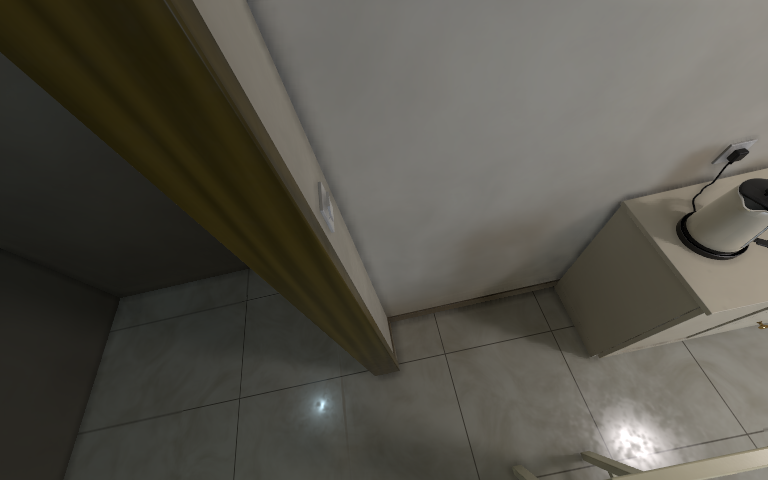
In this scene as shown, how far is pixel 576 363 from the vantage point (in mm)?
1598

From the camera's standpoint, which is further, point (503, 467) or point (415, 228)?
point (503, 467)

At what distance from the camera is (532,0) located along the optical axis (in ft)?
1.76

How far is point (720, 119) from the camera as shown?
2.872 ft

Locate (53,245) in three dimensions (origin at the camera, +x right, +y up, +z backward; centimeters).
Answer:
(-180.8, -3.0, -167.1)

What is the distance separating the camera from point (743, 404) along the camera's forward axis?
1.41 metres

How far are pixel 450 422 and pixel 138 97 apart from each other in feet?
5.69

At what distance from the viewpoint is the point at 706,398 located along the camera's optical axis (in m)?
1.45

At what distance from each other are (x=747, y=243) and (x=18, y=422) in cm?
312.2

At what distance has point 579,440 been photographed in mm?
1431

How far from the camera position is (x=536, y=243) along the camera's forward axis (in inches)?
52.35

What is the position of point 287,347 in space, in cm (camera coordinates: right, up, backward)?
(-58.9, -65.6, -186.4)

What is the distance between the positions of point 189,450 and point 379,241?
1.63 meters

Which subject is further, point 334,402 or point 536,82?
point 334,402

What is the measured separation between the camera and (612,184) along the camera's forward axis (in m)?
1.05

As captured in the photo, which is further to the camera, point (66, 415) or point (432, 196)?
point (66, 415)

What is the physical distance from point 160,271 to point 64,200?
2.384ft

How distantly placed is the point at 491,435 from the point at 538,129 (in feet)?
4.69

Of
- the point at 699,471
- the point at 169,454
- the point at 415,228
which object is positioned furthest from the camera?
the point at 169,454

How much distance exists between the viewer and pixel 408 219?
101.5 cm

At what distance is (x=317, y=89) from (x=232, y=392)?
1.82 meters

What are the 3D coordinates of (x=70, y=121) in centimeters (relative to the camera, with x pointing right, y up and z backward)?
(-117.8, 44.5, -114.8)

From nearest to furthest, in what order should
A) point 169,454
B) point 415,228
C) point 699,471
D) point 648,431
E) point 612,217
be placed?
point 699,471, point 415,228, point 612,217, point 648,431, point 169,454
